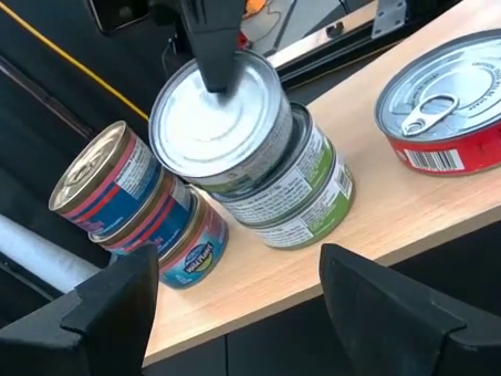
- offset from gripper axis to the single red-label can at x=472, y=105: 13.6 cm right; 4.0 cm up
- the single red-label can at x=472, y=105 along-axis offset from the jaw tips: 10.3 cm
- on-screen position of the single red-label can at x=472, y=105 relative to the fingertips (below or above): above
